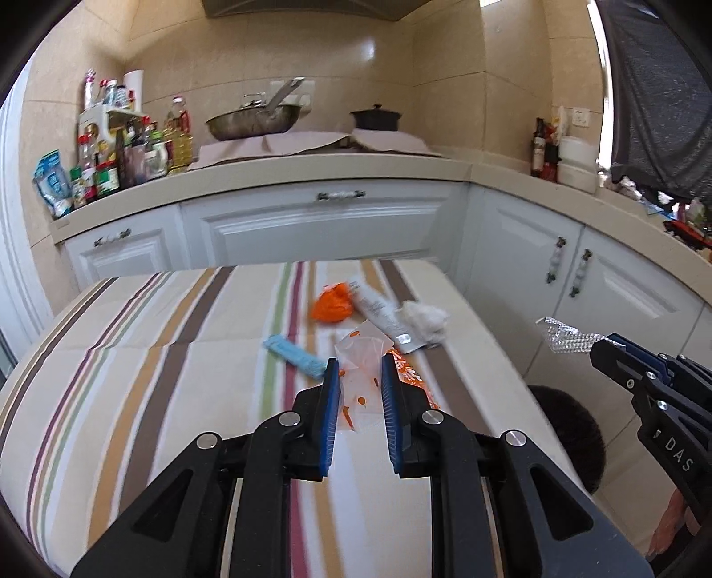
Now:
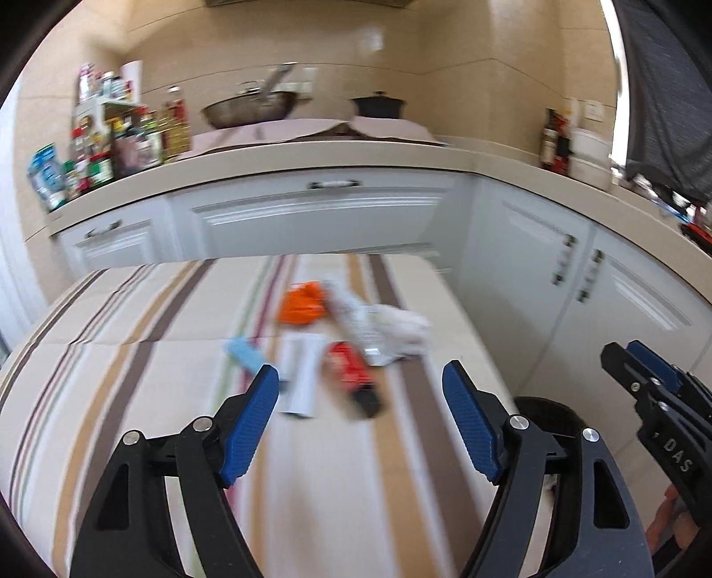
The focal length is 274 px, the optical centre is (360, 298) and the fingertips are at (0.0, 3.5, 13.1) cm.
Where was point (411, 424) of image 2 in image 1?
[443, 405]
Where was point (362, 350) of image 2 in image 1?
[395, 340]
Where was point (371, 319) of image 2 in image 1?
[396, 315]
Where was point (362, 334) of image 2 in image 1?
[391, 326]
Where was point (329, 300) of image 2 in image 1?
[357, 299]
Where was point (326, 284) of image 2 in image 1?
[352, 285]
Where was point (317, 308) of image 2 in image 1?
[348, 307]
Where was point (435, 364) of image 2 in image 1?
[456, 351]
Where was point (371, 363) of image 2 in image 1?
[403, 351]
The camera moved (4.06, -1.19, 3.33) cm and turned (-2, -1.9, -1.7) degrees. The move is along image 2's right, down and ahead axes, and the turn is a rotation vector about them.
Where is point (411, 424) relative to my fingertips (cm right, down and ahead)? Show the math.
Match in image 1: (443, 405)
Lens distortion: too large to triangulate
Depth ~ 19.0 cm
Right of the camera ~ 3.9 cm
Down from the camera ~ 9.6 cm
From the fingertips = (right, down, depth) - fingertips = (3.9, 9.6, 19.0) - (0.0, 3.5, 13.1) = (3.9, 6.1, 5.9) cm
Between the fingers? no
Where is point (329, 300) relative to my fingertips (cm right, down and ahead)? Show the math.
Match in image 1: (357, 299)
Lens distortion: small
With the camera's turn undone = (357, 299) rotated by (2, 1.9, 1.7) degrees = (366, 289)
Disparity in x = 366 - 329 = 37 px
Pixels from centre = 366 - 360 = 6 px
Depth = (focal length * move right - pixels from centre * move ahead) / disparity = (274 * 4.06 - 6 * 3.33) / 37 = (1112.44 - 19.98) / 37 = 1092.46 / 37 = 29.5 cm
Right of the camera = (x - centre x) * depth / focal length = (329 - 360) * 29.5 / 274 = -3.3 cm
Down from the camera = (y - centre y) * depth / focal length = (300 - 298) * 29.5 / 274 = 0.2 cm
From the fingertips = (right, down, depth) - fingertips = (-3.3, 0.2, 29.5) - (0.0, 3.5, 13.1) = (-3.3, -3.3, 16.4) cm
Between the fingers? no
